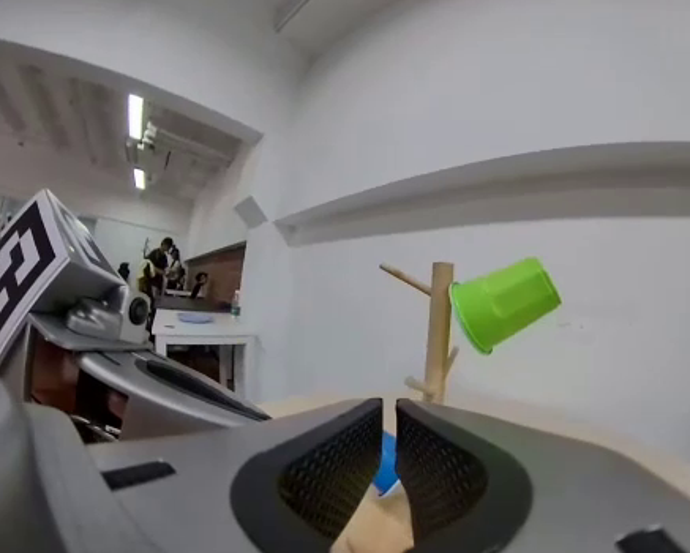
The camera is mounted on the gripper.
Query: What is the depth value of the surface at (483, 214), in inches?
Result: Approximately 28.5 inches.
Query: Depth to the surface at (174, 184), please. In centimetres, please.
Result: It's about 486.8 centimetres away.
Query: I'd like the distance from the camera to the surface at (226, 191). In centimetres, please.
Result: 313.7 centimetres or so.
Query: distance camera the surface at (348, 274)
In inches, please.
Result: Depth: 47.3 inches.
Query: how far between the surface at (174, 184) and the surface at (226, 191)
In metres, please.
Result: Around 3.024 metres, point to point.
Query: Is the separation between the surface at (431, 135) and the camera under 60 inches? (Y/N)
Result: Y
